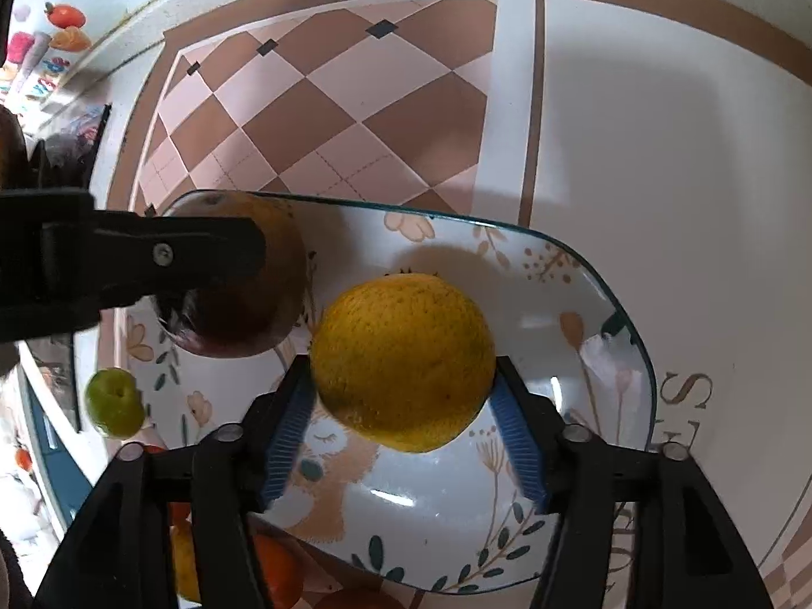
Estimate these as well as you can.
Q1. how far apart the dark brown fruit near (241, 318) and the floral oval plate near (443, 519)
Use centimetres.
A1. About 12.1 centimetres.

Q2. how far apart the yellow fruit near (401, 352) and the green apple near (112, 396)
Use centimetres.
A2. About 23.1 centimetres.

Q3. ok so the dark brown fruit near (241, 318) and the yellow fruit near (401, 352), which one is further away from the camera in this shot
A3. The dark brown fruit.

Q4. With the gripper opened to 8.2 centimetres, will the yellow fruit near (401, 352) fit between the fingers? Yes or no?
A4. Yes.

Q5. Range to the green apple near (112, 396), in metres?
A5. About 0.177 metres.

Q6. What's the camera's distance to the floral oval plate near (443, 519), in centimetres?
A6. About 13.0 centimetres.

